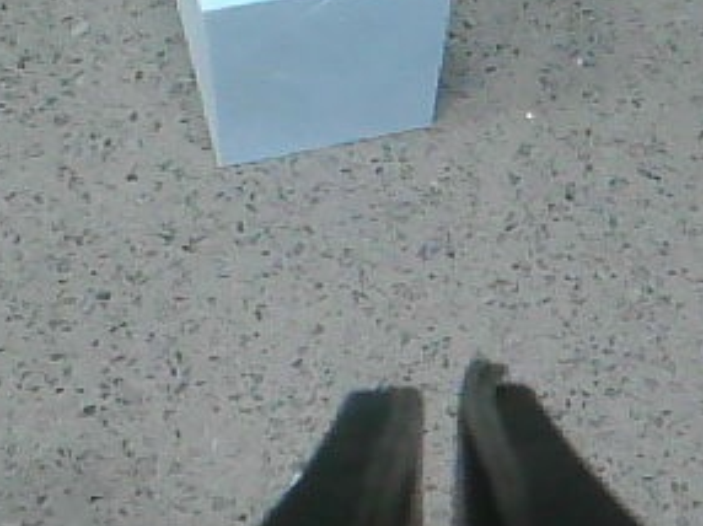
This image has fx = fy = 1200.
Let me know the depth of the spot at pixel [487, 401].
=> 0.112 meters
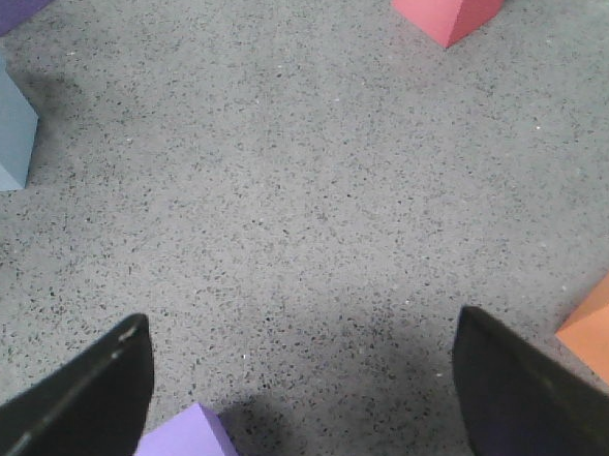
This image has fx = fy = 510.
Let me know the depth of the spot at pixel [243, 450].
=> 0.275 meters
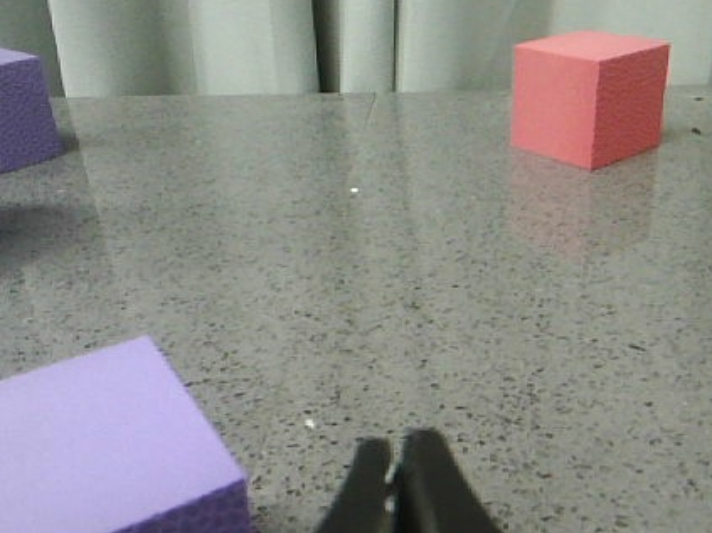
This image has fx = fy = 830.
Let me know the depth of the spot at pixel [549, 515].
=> 0.218 meters
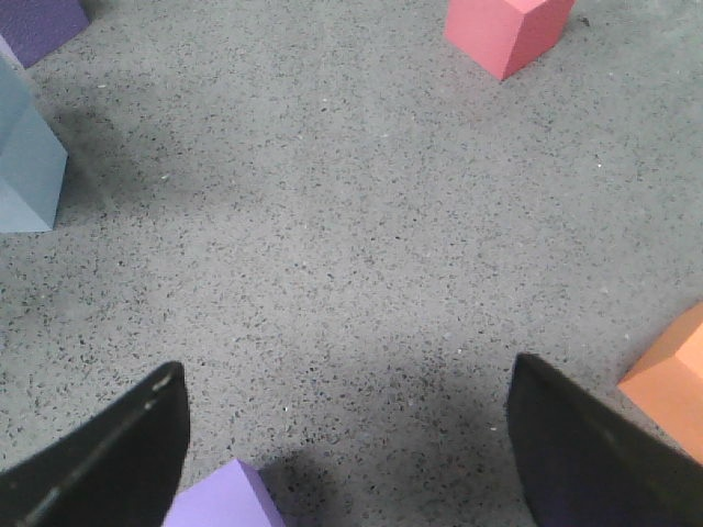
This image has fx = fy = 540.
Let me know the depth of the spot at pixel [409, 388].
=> 0.297 meters
